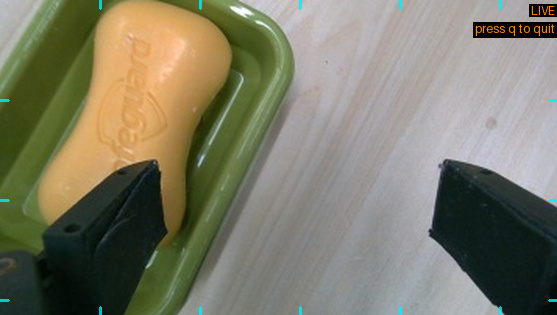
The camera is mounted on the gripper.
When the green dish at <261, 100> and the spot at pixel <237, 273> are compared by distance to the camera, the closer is the green dish at <261, 100>.
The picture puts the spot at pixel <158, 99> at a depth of 12 centimetres.
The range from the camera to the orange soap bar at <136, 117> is 11 centimetres.
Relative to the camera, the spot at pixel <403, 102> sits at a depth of 17 centimetres.
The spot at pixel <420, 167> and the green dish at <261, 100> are 9 centimetres apart.
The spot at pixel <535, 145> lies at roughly 18 centimetres from the camera.
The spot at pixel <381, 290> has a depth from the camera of 16 centimetres.
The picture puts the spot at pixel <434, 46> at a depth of 18 centimetres.
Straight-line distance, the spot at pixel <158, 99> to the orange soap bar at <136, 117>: 1 centimetre.
